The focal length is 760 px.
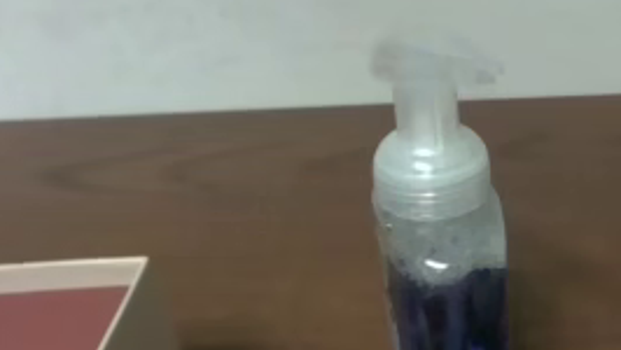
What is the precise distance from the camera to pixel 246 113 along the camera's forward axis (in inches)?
26.13

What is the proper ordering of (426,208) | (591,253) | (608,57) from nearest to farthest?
(426,208), (591,253), (608,57)

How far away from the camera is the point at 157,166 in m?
0.597

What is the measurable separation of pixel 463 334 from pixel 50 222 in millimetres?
358

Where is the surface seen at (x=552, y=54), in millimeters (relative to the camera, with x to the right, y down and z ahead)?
(192, -96, 582)

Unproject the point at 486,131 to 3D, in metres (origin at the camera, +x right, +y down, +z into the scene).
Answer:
(0.134, -0.033, 0.563)

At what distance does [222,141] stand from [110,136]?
0.101 metres

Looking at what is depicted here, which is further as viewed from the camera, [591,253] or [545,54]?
[545,54]

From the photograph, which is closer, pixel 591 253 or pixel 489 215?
pixel 489 215

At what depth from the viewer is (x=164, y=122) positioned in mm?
668

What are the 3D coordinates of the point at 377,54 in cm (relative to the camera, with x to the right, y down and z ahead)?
(5.6, -9.7, 61.6)

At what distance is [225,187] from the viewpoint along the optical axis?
549mm

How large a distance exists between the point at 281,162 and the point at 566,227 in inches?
8.81

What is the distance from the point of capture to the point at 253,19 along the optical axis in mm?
627

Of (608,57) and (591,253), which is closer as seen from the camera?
(591,253)

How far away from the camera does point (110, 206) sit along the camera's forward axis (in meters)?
0.551

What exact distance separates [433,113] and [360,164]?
0.988ft

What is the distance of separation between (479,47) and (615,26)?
0.350 feet

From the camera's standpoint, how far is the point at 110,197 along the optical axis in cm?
56.5

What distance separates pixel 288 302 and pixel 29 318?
138mm

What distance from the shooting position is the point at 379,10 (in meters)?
0.598

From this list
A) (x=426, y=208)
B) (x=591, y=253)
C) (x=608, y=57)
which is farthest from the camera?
(x=608, y=57)

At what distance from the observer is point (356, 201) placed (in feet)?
1.648
